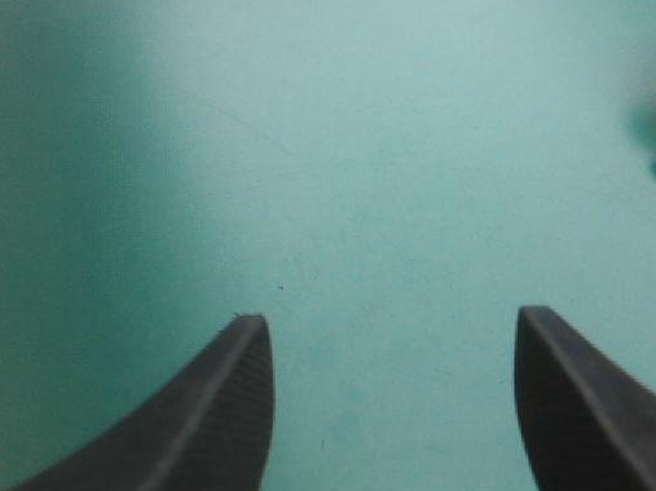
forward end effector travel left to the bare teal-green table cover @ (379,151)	33.7 centimeters
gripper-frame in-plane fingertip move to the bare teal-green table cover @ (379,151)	0.4 centimeters to the left / 6.6 centimeters down
